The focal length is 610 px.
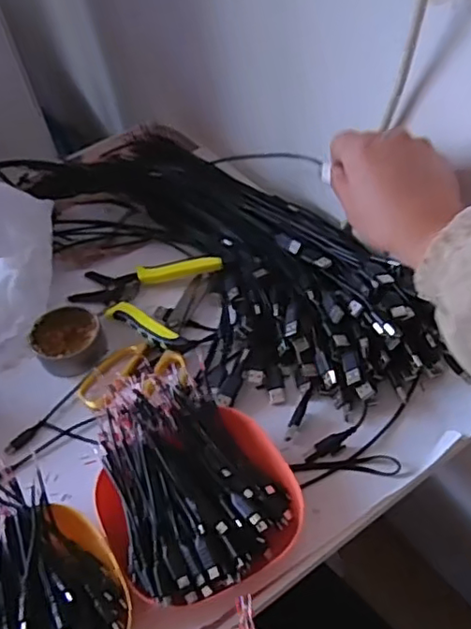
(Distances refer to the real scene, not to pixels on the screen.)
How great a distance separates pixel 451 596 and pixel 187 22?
2.744 feet

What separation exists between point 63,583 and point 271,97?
491 mm

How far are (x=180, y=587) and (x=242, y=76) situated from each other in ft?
1.69

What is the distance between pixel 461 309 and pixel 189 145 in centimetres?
49.4

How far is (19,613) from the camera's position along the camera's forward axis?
37.1cm

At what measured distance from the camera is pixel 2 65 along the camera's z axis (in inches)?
30.48

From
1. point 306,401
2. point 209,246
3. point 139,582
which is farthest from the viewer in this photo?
point 209,246

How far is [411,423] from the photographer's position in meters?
0.48

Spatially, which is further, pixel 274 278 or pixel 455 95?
pixel 274 278

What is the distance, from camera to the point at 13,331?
0.59 m

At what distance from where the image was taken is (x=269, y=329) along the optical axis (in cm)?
53.7

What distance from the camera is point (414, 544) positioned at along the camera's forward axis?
0.89 metres

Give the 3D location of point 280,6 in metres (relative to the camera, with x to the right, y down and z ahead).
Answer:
(0.041, -0.264, 0.558)

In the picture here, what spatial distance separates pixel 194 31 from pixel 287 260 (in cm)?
29.6

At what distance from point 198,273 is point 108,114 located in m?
0.55

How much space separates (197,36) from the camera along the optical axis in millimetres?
706

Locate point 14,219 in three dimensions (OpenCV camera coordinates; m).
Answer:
(-0.206, -0.086, 0.598)

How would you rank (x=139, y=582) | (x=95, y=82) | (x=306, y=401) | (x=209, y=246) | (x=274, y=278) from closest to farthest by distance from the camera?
(x=139, y=582) → (x=306, y=401) → (x=274, y=278) → (x=209, y=246) → (x=95, y=82)

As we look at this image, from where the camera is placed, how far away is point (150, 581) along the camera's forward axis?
15.40 inches

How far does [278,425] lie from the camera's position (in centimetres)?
49.9

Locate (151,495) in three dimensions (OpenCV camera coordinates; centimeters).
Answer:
(-6.0, 12.9, 42.5)

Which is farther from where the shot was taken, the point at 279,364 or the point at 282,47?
the point at 282,47
